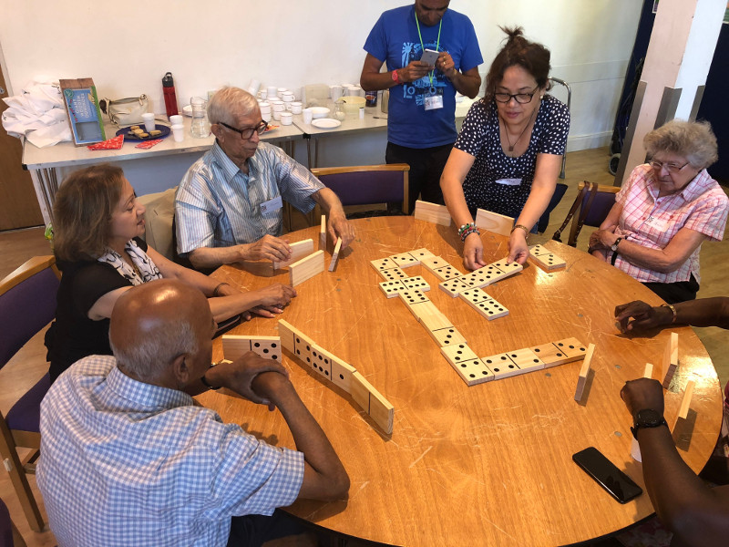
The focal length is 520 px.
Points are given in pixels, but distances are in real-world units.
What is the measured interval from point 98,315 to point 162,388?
67 cm

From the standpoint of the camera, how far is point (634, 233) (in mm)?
2652

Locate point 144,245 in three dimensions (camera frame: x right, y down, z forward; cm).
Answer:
(-98, -12, 232)

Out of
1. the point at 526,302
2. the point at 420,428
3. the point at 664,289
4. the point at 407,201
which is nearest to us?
the point at 420,428

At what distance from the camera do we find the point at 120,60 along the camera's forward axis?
4.03 m

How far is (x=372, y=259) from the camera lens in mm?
2283

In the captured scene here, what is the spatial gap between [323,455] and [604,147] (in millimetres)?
6771

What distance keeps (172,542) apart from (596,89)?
680cm

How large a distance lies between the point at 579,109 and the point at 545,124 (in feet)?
14.9

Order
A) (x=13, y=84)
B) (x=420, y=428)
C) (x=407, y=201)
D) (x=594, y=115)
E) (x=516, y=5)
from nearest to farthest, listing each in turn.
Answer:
(x=420, y=428)
(x=407, y=201)
(x=13, y=84)
(x=516, y=5)
(x=594, y=115)

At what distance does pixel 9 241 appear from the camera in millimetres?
4348

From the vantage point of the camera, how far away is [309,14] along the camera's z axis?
14.7 ft

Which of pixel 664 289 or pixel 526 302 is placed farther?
pixel 664 289

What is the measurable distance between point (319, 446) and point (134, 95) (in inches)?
151

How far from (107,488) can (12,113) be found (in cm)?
358

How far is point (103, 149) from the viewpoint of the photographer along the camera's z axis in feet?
11.5

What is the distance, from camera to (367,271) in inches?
86.1

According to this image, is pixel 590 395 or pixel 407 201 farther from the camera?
pixel 407 201

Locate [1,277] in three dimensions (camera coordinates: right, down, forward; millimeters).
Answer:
(-2601, 29, 3754)

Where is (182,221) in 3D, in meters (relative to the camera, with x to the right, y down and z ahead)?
(-0.81, -0.23, 2.32)

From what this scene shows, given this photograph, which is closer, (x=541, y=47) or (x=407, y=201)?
(x=541, y=47)

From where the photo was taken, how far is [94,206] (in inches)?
68.7

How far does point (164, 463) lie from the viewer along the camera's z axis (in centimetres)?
109
